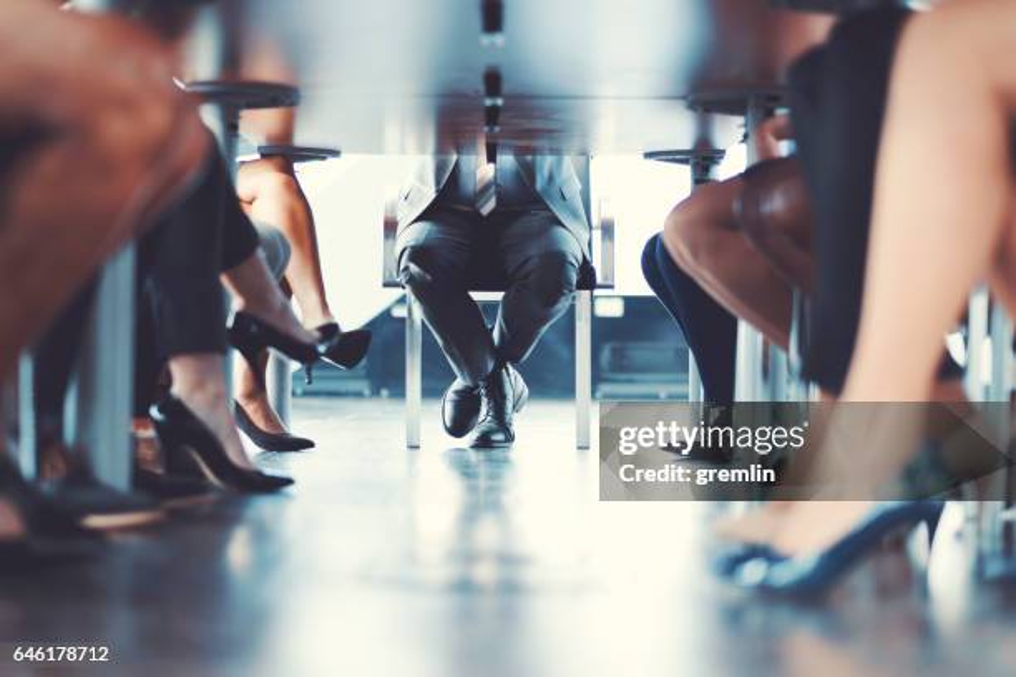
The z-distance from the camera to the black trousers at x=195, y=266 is 373 cm.
